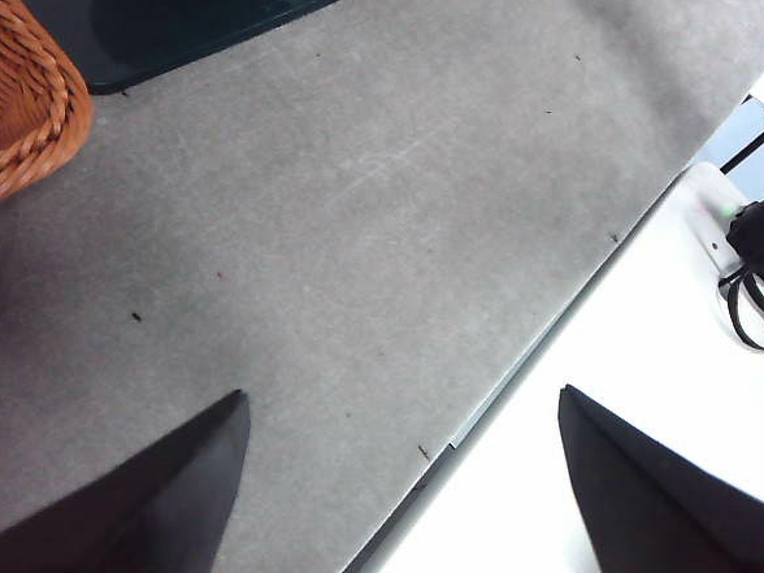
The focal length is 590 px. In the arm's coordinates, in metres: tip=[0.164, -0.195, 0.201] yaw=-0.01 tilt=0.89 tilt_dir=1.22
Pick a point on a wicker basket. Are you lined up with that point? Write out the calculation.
Wicker basket: at (37, 108)
Spot straight below the gripper: (263, 490)
Gap right in the image ≈ -0.114 m
Gap up in the image ≈ 0.135 m
Image right, in the arm's axes = (cos(yaw), sin(yaw)) = (cos(-0.01), sin(-0.01)) = (1.000, -0.010)
Image up, in the arm's axes = (-sin(yaw), cos(yaw)) = (0.010, 1.000)
Move = gap right × image right + gap up × image up = -0.114 × (1.000, -0.010) + 0.135 × (0.010, 1.000) = (-0.113, 0.136) m
Goal = tip + move = (0.164, -0.195) + (-0.113, 0.136) = (0.051, -0.059) m
Distance to move = √((-0.113)² + 0.136²) = 0.177 m
Lined up (within 0.02 m)? 0.177 ≥ 0.02, so no
